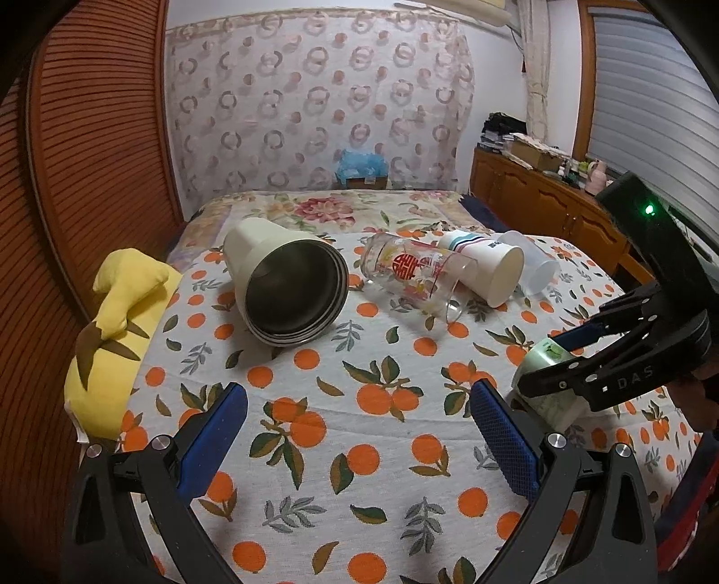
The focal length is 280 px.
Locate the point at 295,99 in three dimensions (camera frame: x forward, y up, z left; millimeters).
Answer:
(1521, 1474, 464)

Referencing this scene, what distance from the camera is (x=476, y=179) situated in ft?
6.729

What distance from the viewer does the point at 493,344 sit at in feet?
0.777

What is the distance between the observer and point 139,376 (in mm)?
185

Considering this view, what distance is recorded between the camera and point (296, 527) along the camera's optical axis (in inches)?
4.71

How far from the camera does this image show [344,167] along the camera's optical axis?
6.185ft

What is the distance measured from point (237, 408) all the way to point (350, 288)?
210 mm

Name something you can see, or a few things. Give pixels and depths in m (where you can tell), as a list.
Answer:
- yellow plush (113, 337)
- cup (543, 357): 0.165 m
- wooden cabinet (539, 216): 1.406 m

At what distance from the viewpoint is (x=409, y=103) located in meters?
1.649

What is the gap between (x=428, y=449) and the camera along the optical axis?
16.3cm

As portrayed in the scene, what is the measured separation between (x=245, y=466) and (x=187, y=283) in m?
0.241

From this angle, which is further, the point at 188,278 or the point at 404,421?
the point at 188,278

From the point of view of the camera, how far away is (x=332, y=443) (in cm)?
16.6

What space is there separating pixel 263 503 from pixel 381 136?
2209mm

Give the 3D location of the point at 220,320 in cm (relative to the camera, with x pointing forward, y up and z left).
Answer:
(24.8, -1.4, 13.7)

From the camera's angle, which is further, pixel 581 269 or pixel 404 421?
pixel 581 269

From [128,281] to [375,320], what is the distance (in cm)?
43.5
